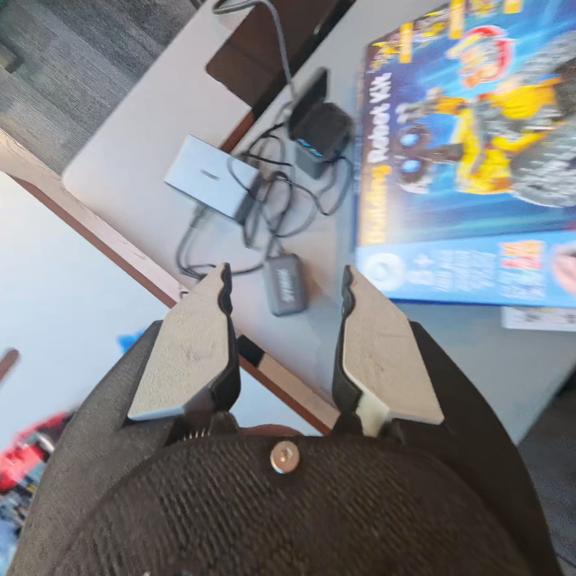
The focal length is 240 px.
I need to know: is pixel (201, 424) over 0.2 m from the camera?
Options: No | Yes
No
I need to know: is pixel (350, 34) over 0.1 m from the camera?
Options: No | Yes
Yes
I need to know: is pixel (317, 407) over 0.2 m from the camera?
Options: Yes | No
Yes
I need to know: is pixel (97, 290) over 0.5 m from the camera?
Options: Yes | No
No
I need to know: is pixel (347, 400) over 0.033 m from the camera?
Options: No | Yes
Yes
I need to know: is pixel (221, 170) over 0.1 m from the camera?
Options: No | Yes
Yes
